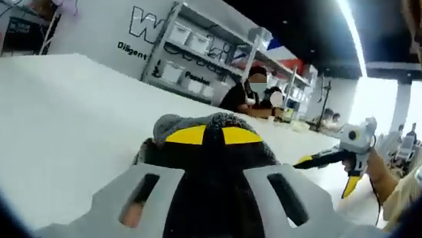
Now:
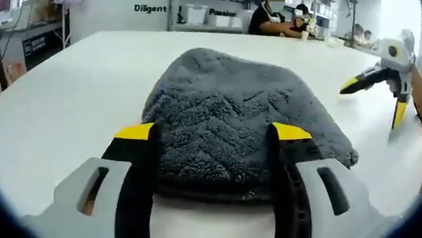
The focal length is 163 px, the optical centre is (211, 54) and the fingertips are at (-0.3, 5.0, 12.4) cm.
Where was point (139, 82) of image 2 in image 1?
[112, 125]
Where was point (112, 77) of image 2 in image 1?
[88, 111]
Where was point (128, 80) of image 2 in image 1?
[102, 121]
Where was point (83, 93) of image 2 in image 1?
[61, 116]
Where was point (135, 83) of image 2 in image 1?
[108, 124]
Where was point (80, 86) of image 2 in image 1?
[58, 108]
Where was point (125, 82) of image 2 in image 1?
[100, 122]
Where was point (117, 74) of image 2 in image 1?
[93, 110]
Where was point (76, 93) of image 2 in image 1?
[55, 114]
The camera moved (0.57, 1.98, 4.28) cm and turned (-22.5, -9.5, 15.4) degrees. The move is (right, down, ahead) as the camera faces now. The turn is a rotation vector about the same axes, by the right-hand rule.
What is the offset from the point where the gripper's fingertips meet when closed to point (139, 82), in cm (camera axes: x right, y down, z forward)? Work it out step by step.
Same point in image 1: (112, 125)
Lens distortion: too large to triangulate
Estimated depth ≈ 27.2 cm
Right of the camera ≈ -13.3 cm
Down from the camera ≈ 5.1 cm
Offset = (right, down, depth) − fingertips = (-13.3, 5.1, 27.2) − (-0.3, 5.0, 12.4) = (-13.0, 0.1, 14.8) cm
Between the fingers? no
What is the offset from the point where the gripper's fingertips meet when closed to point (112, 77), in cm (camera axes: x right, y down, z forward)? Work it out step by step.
Same point in image 1: (88, 111)
Lens distortion: too large to triangulate
Estimated depth ≈ 27.4 cm
Right of the camera ≈ -19.6 cm
Down from the camera ≈ 4.4 cm
Offset = (right, down, depth) − fingertips = (-19.6, 4.4, 27.4) − (-0.3, 5.0, 12.4) = (-19.3, -0.6, 15.0) cm
Between the fingers? no
